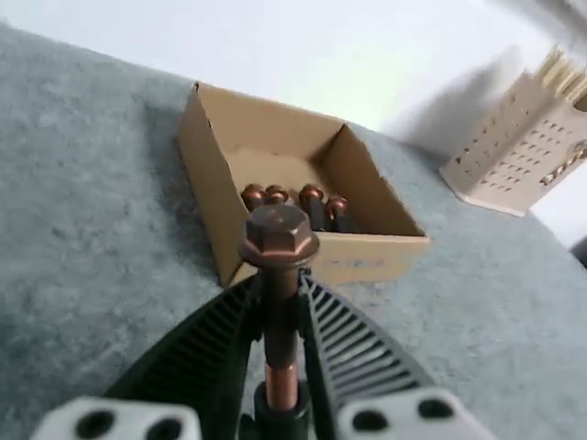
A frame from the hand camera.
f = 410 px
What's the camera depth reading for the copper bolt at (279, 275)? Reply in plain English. The range from the camera to the copper bolt at (279, 275) is 11.0 centimetres.
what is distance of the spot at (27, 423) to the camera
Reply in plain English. The spot at (27, 423) sits 16.5 centimetres from the camera.
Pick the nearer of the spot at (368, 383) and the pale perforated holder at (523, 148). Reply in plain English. Weighing the spot at (368, 383) against the pale perforated holder at (523, 148) for camera distance, the nearer is the spot at (368, 383).
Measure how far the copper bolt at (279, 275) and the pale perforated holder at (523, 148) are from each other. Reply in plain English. Between the copper bolt at (279, 275) and the pale perforated holder at (523, 148), the distance is 47.4 centimetres.
